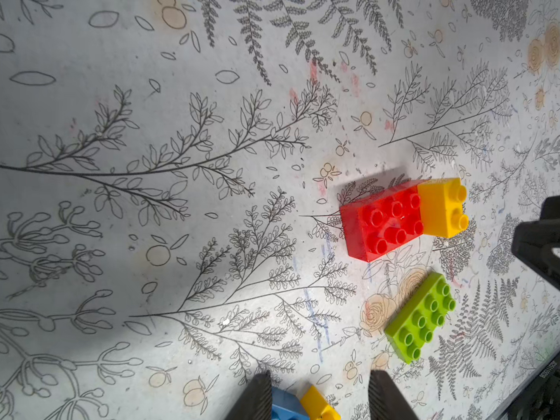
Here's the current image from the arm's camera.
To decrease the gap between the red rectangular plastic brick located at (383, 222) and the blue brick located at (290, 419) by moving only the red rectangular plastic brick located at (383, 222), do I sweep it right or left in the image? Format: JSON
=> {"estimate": "left"}
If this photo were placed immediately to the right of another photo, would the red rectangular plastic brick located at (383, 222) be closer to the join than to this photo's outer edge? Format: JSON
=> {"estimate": "no"}
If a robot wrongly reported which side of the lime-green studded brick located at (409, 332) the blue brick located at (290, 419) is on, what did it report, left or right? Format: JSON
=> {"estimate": "right"}
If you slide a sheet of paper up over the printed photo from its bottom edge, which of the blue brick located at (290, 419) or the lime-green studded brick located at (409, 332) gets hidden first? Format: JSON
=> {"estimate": "the blue brick"}
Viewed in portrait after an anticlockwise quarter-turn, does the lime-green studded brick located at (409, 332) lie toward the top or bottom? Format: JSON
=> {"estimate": "top"}
